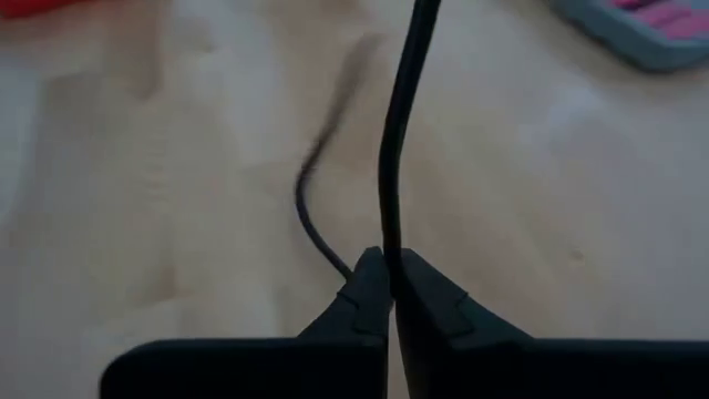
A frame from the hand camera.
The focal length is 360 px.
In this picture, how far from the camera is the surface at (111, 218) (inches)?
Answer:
7.8
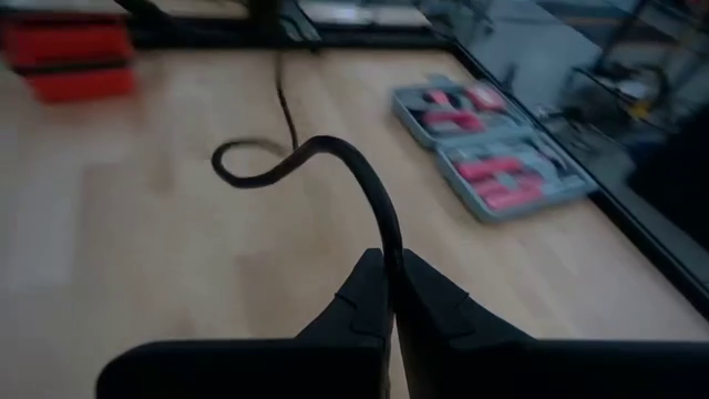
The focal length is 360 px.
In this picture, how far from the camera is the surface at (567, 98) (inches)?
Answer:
102.0
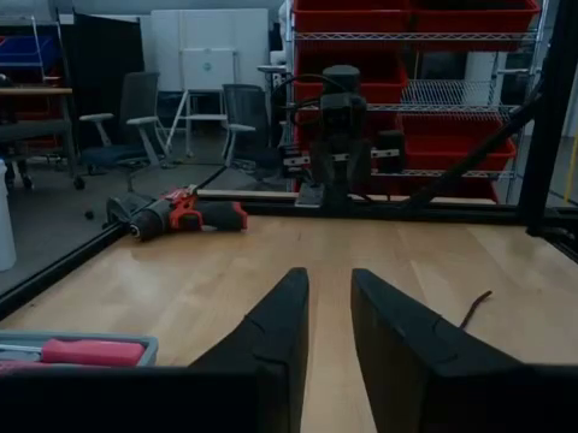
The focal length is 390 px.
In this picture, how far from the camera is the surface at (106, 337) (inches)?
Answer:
14.3
